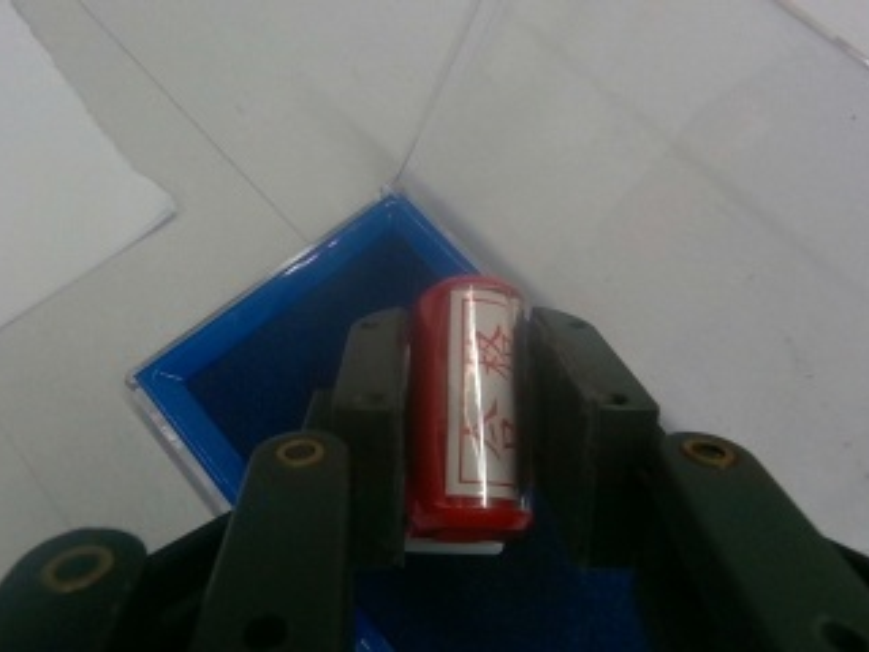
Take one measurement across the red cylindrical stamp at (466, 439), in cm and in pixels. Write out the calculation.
True size ≈ 4.1 cm
Endpoints: (460, 278), (470, 538)
Size in pixels = sqrt((470 - 460)^2 + (538 - 278)^2) = 260 px
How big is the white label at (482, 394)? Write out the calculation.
True size ≈ 3.3 cm
Endpoints: (481, 498), (484, 289)
Size in pixels = sqrt((484 - 481)^2 + (498 - 289)^2) = 209 px
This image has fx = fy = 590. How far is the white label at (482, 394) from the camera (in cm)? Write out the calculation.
Depth = focal length * true size / size in pixels = 590 * 3.3 / 209 = 9.3 cm
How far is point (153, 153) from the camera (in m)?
0.18
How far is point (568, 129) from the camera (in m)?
0.20
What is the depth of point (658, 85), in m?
0.21
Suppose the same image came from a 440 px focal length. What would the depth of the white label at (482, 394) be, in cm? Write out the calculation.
Depth = focal length * true size / size in pixels = 440 * 3.3 / 209 = 6.9 cm
